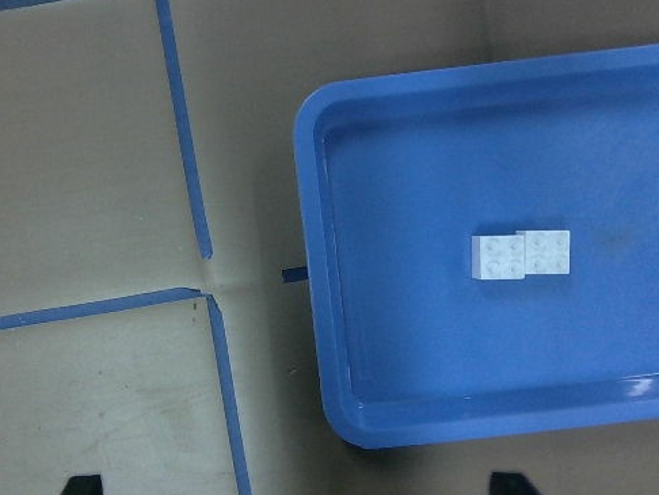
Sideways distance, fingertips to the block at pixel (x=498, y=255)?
166 mm to the right, roughly.

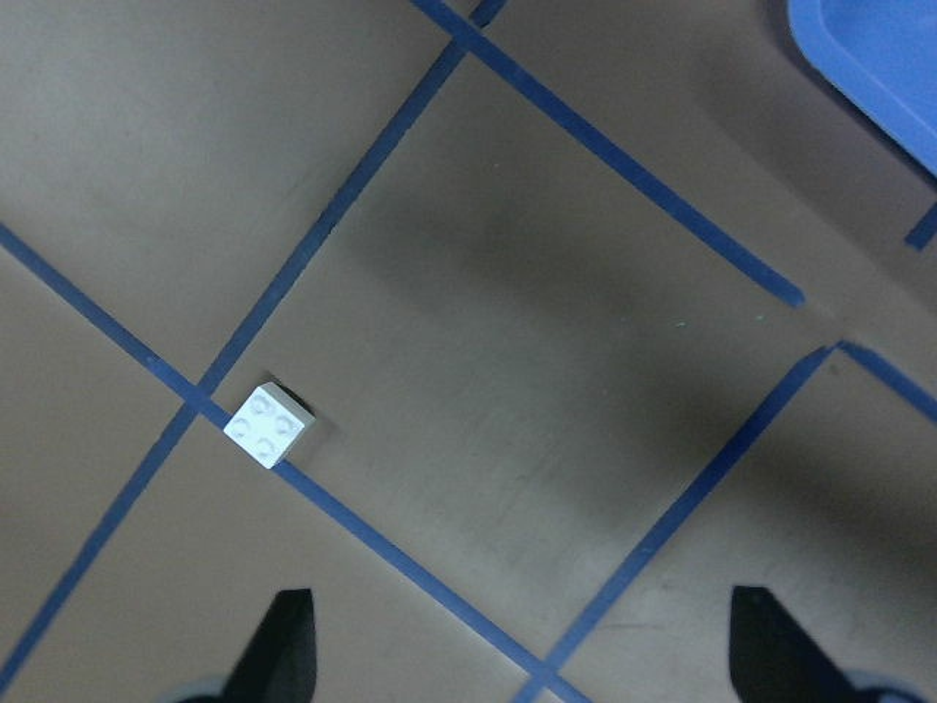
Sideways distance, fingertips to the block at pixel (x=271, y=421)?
118 mm to the left, roughly.

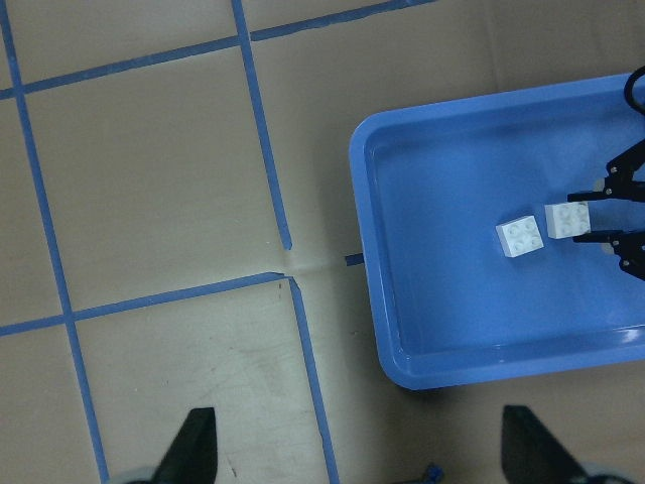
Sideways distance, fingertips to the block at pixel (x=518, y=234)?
170 mm to the right, roughly.

